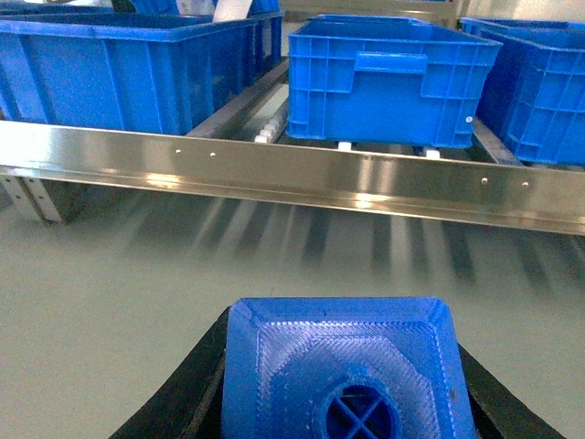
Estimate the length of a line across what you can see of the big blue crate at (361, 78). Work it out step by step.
Real span ~ 30.8 cm
Edge pixels: (290, 74), (482, 86)
Span in pixels = sqrt((482 - 290)**2 + (86 - 74)**2) = 192 px
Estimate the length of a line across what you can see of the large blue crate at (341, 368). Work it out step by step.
Real span ~ 4.2 cm
Edge pixels: (226, 368), (461, 368)
Span in pixels = 461 - 226 = 235 px
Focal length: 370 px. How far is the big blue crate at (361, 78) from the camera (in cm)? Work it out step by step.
Depth = focal length * real span / span in pixels = 370 * 30.8 / 192 = 59.4 cm
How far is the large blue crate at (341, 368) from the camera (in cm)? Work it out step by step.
Depth = focal length * real span / span in pixels = 370 * 4.2 / 235 = 6.6 cm
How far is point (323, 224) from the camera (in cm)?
102.3
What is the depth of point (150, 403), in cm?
6.4
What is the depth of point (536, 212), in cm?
58.1
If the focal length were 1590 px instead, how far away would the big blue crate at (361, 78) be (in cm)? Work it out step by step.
Depth = focal length * real span / span in pixels = 1590 * 30.8 / 192 = 255.1 cm
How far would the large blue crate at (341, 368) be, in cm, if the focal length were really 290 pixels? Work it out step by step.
Depth = focal length * real span / span in pixels = 290 * 4.2 / 235 = 5.2 cm
